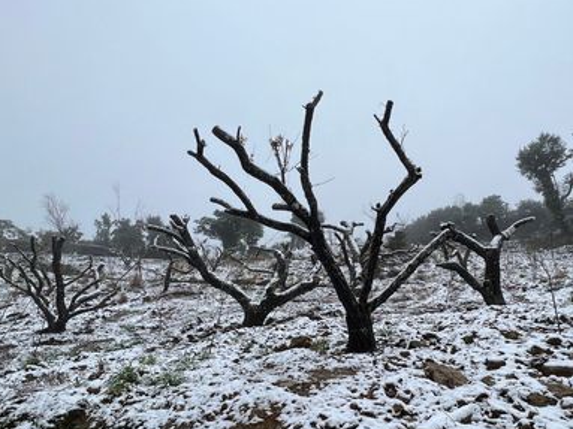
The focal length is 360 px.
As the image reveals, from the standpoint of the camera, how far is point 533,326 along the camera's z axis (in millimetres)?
5177

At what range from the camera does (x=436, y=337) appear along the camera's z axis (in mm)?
5184

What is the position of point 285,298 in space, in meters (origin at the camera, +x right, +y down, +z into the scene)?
(0.03, 1.92, 8.16)

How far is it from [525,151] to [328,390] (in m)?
25.1

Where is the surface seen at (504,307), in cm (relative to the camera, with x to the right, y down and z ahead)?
(449, 192, 687)

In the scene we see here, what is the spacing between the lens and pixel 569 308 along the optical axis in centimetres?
616

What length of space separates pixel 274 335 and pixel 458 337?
10.1ft

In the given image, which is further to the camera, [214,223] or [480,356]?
[214,223]

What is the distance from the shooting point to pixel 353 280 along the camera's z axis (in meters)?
7.86

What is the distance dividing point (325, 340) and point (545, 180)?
923 inches

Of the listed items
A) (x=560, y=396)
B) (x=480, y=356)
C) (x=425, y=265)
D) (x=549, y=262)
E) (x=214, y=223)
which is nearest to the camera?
(x=560, y=396)

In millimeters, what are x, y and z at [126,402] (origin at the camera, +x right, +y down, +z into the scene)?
(-1865, 2270, 4494)

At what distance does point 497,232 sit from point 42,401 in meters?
9.45

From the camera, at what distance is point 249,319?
8.12 metres

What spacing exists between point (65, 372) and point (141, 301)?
8.39 m

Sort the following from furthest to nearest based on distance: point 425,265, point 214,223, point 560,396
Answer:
point 214,223 → point 425,265 → point 560,396

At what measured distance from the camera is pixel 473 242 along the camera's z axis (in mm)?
7721

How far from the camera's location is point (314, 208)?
5.04 metres

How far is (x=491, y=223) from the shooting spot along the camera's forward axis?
8.65 meters

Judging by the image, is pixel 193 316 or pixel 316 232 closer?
pixel 316 232

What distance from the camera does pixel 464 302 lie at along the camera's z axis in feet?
31.2

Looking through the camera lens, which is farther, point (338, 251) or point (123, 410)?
point (338, 251)

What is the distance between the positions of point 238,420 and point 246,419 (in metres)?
0.07
